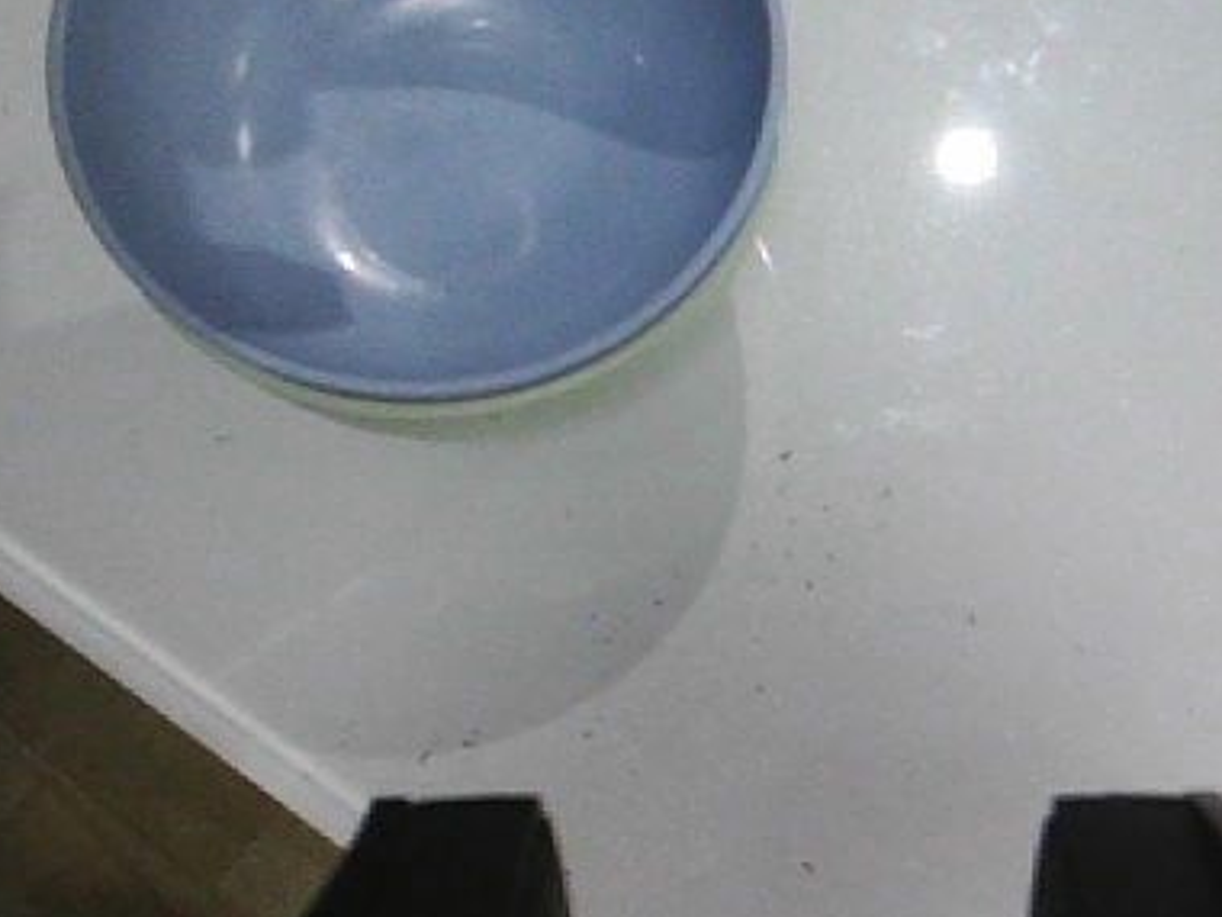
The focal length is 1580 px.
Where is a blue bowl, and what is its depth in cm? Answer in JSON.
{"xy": [419, 27], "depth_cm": 35.6}
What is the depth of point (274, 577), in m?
0.34
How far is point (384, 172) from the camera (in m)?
0.35
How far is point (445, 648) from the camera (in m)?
0.33
